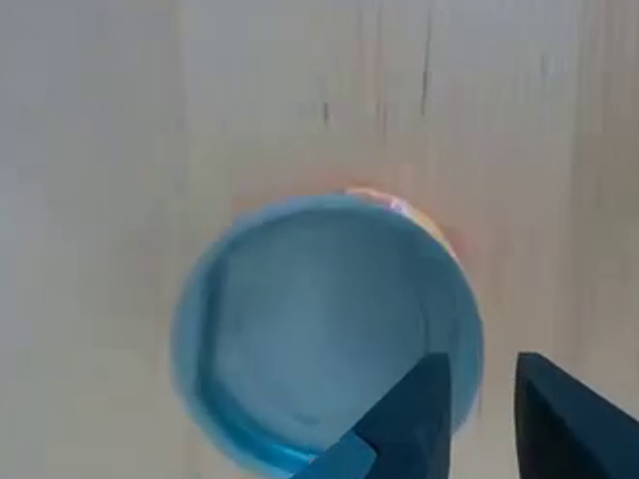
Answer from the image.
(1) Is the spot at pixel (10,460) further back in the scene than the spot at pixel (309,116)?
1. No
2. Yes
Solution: 2. Yes
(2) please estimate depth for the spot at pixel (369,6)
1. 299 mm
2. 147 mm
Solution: 2. 147 mm
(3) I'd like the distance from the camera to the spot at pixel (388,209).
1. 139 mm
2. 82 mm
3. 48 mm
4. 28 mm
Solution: 1. 139 mm
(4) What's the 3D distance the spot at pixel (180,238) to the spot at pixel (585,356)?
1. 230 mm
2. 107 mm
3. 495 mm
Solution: 2. 107 mm
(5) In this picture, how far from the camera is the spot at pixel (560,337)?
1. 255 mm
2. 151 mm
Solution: 2. 151 mm
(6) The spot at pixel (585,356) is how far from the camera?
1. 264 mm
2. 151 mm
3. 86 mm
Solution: 2. 151 mm
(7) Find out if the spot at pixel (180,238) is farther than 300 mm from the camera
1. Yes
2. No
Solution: 2. No
